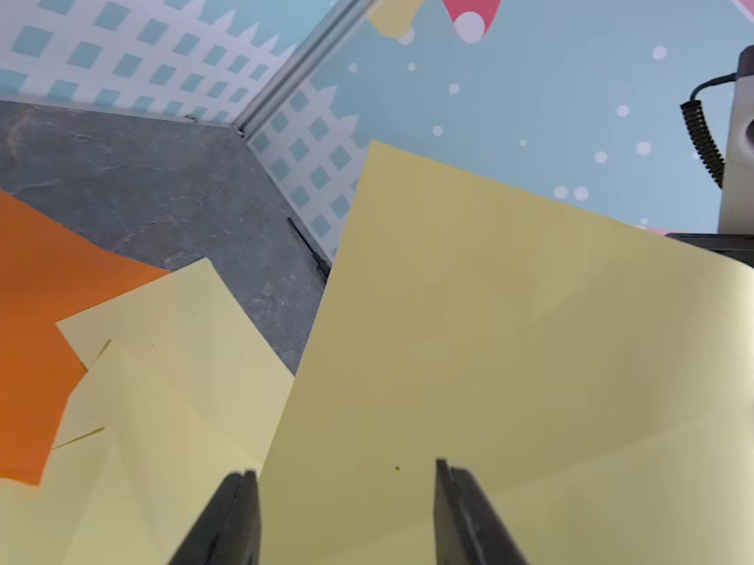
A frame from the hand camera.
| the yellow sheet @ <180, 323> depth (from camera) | 43.5 cm |
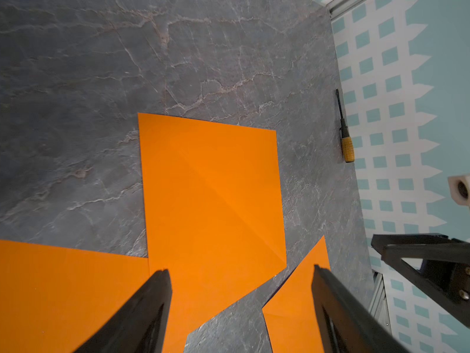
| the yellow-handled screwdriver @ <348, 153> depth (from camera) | 45.4 cm |
